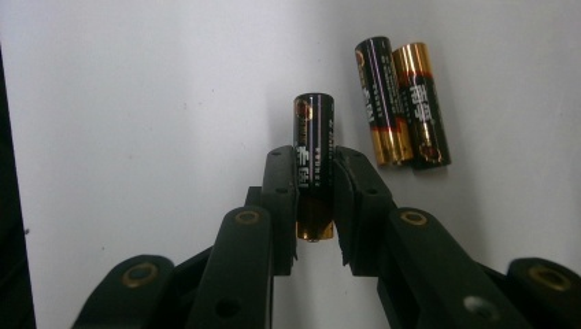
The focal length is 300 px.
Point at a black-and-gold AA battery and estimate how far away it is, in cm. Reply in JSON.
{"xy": [313, 104], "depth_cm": 9.0}
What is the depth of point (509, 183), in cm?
12.5
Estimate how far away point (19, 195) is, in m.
0.118
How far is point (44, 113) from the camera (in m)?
0.121
